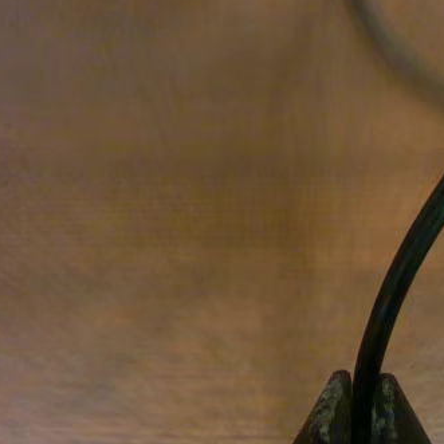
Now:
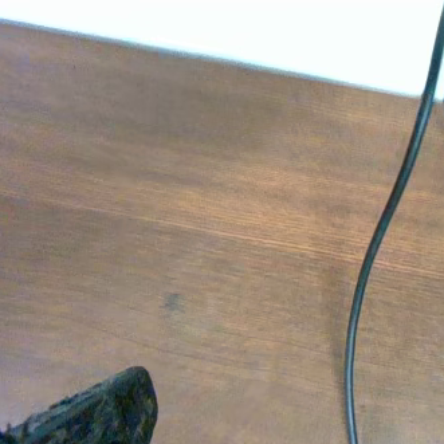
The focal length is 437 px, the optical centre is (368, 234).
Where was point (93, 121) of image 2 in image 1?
out of view
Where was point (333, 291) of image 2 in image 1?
[147, 332]
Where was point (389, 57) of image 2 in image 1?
out of view
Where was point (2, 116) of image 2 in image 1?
out of view
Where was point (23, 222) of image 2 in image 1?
out of view
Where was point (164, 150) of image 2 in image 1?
out of view
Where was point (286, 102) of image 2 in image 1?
out of view
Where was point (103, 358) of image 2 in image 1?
out of view
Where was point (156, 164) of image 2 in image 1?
out of view
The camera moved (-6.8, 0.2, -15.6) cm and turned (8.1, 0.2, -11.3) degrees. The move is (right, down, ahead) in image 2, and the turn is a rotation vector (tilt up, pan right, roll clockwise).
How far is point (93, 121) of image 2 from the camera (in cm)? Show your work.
In image 1: out of view, so can't triangulate
Depth: about 34.8 cm
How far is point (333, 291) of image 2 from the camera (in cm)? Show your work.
In image 1: (147, 332)
Lens distortion: small
Without the rotation = (147, 332) rotated by (-8.1, -0.2, 11.3) degrees = (115, 351)
Parallax in x = 115 - 333 = -218 px
Pixels from centre = 115 - 368 = -253 px
Depth = (focal length * move right - pixels from centre * move ahead) / parallax = (437 * (-6.8) - (-253) * (-15.6)) / (-218) = (-2971.6 - 3946.8) / (-218) = -6918.4 / (-218) = 31.7 cm
